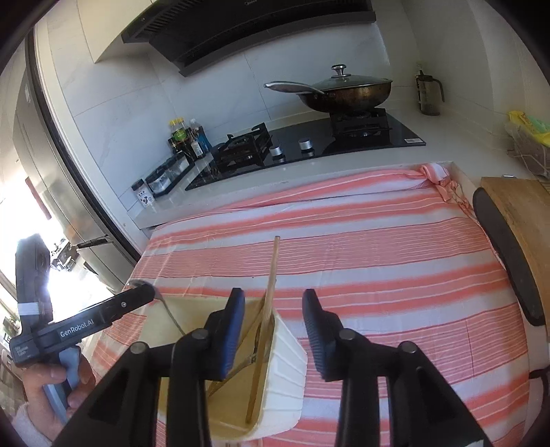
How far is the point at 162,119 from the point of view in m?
0.844

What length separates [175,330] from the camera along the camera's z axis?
0.678ft

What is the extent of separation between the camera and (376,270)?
287 millimetres

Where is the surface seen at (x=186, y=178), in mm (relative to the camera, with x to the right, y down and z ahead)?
(-349, -243, 793)

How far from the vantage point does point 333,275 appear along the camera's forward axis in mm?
309

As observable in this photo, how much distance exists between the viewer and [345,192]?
0.421m

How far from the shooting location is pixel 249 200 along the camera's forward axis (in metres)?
0.506

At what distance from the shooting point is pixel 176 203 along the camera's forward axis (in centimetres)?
62.3

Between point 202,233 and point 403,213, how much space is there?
1.535 ft

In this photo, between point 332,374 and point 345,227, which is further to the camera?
point 345,227

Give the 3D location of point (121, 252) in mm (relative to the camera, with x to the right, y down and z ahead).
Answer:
(-672, 67, 776)

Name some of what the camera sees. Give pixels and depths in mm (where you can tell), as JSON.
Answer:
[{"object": "wooden cutting board", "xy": [523, 220]}, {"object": "lidded wok", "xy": [347, 91], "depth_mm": 432}, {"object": "single chopstick", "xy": [273, 268]}, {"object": "bin", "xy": [285, 361], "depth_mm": 157}]

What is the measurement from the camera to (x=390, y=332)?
214mm

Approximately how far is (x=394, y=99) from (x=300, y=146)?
0.610 m

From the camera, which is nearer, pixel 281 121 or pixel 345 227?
pixel 345 227

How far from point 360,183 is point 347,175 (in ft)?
0.114

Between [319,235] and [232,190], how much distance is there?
0.866ft

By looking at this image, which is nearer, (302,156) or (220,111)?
(302,156)
